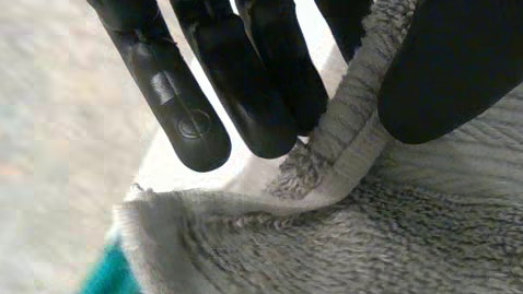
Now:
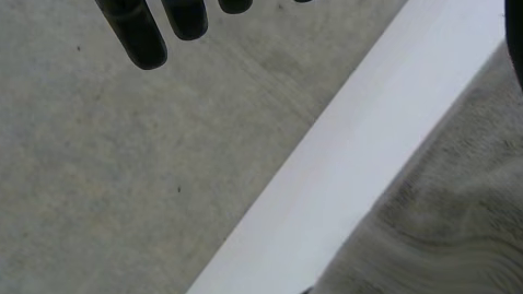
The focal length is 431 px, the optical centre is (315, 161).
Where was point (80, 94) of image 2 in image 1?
out of view
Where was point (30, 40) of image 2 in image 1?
out of view
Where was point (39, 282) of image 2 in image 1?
out of view
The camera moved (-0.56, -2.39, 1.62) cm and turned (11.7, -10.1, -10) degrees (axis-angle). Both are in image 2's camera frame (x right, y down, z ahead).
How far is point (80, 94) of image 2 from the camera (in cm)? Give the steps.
In image 1: out of view, so can't triangulate
Depth ≈ 56.4 cm
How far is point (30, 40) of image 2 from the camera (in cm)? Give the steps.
In image 1: out of view, so can't triangulate
Depth ≈ 54.1 cm
